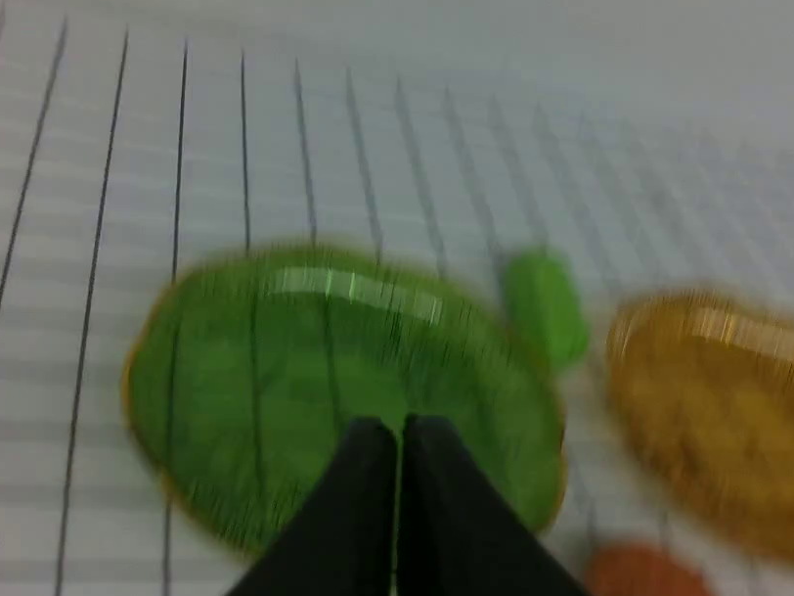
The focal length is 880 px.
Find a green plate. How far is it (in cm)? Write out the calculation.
Pixel: (304, 339)
Endpoints: (127, 412), (550, 376)
Apparent size = √((550 - 127)² + (412 - 376)²) = 425 px
Physical size ≈ 24.5 cm
Distance = focal length × physical size / apparent size = 880 × 24.5 / 425 = 50.7 cm
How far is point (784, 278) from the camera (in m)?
0.770
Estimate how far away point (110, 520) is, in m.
0.428
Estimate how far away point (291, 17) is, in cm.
78.2
